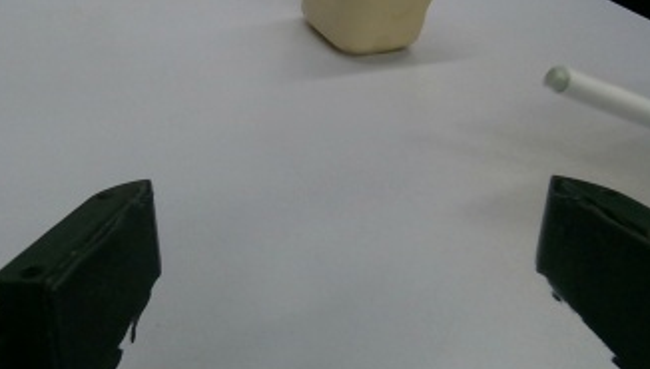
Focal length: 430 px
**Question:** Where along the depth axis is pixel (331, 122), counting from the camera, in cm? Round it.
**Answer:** About 27 centimetres.

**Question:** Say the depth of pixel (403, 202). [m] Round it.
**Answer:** About 0.23 metres.

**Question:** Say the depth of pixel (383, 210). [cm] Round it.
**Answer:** About 22 centimetres.

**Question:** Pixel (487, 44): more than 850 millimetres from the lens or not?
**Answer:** No.

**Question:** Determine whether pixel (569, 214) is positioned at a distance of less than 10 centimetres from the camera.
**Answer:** Yes.

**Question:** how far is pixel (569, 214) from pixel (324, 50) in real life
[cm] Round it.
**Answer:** About 28 centimetres.

